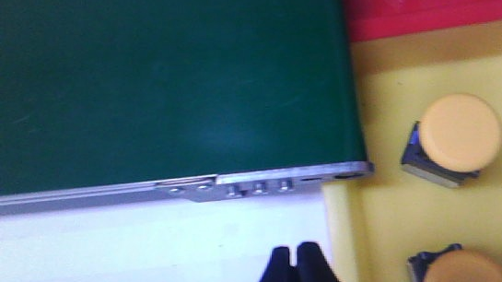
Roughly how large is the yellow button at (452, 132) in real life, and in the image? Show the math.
Real size ~ 3.7 cm
Opposite edges: (419, 132), (501, 132)
Apparent size = 501 - 419 = 82 px
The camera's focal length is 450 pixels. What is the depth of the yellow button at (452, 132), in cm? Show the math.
Depth = focal length * real size / apparent size = 450 * 3.7 / 82 = 20.3 cm
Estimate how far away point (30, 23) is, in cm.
26.1
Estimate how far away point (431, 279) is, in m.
0.208
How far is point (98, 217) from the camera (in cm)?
30.9
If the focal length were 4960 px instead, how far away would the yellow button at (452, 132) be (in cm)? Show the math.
Depth = focal length * real size / apparent size = 4960 * 3.7 / 82 = 223.8 cm
